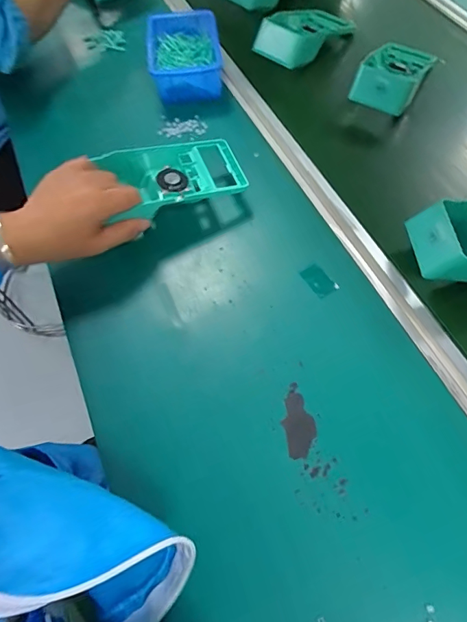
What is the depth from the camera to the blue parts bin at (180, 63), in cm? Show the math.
Edges: (183, 12), (183, 103)
Physical size across the line of sight ≈ 13.4 cm
Size in pixels = 103 - 12 = 91 px
Focal length ≈ 420 px
Depth = focal length × physical size / size in pixels = 420 × 13.4 / 91 = 61.8 cm
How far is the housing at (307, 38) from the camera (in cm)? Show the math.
Edges: (256, 35), (352, 34)
Physical size across the line of sight ≈ 15.3 cm
Size in pixels = √((352 - 256)² + (35 - 34)²) = 96 px
Depth = focal length × physical size / size in pixels = 420 × 15.3 / 96 = 66.9 cm
